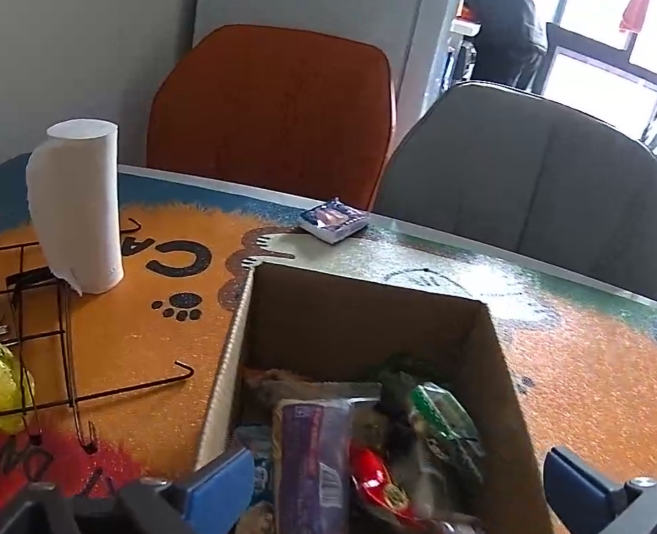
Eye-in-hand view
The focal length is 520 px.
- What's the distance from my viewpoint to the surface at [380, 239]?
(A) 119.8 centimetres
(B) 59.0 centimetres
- (B) 59.0 centimetres
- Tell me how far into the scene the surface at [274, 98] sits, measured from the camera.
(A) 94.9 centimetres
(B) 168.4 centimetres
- (A) 94.9 centimetres
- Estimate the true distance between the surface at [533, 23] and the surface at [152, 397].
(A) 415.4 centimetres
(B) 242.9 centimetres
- (B) 242.9 centimetres
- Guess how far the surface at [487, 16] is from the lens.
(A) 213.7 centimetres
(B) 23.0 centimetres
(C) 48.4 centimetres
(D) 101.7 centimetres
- (A) 213.7 centimetres
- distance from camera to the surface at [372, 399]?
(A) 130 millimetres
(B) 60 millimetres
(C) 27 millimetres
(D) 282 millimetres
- (D) 282 millimetres
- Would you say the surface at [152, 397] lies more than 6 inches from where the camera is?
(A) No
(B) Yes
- (B) Yes
